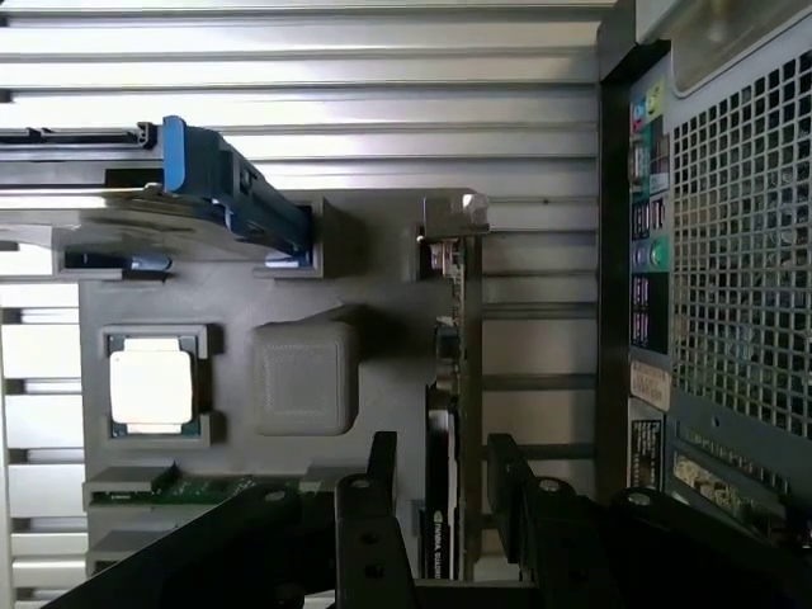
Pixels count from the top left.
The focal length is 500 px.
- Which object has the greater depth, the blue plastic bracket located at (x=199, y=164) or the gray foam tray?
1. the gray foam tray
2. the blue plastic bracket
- 1.
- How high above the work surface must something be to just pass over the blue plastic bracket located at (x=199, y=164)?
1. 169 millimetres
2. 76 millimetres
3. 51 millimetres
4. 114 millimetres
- 1.
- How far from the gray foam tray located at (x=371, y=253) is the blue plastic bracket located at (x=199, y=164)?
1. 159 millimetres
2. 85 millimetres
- 1.
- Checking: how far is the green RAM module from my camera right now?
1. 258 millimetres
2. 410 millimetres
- 1.
